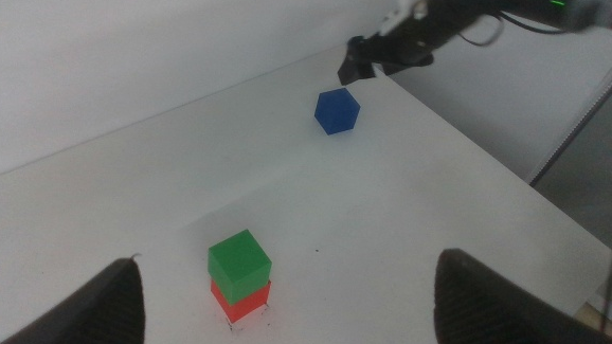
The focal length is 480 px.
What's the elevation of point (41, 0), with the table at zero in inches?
about 9.3 inches
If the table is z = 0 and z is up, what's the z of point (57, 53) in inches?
about 6.4 inches
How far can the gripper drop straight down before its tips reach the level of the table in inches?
about 17.6 inches
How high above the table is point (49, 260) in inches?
about 0.0 inches
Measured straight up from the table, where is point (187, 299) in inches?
about 0.0 inches
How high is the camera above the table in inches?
about 21.9 inches
